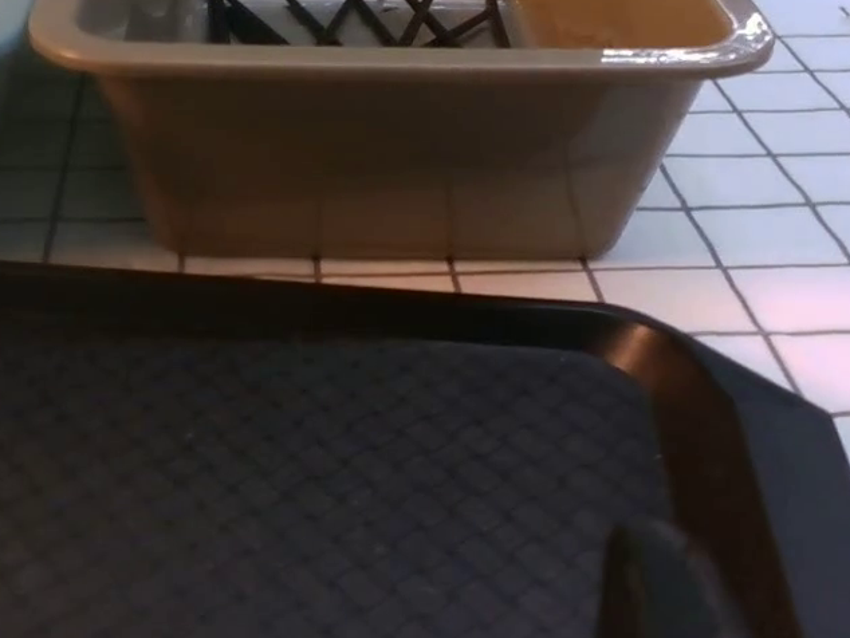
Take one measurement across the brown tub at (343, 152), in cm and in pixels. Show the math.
Physical span ≈ 23.0 cm
Edge pixels: (30, 26), (770, 33)
Span in the image = sqrt((770 - 30)^2 + (33 - 26)^2) = 740 px
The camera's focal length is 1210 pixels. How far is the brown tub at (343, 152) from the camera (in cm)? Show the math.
Distance from the camera = focal length * physical span / span in the image = 1210 * 23.0 / 740 = 37.6 cm
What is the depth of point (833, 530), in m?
0.291
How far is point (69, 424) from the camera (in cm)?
35.2
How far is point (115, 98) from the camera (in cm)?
37.0
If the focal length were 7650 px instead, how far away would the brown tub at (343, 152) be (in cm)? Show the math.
Distance from the camera = focal length * physical span / span in the image = 7650 * 23.0 / 740 = 237.8 cm
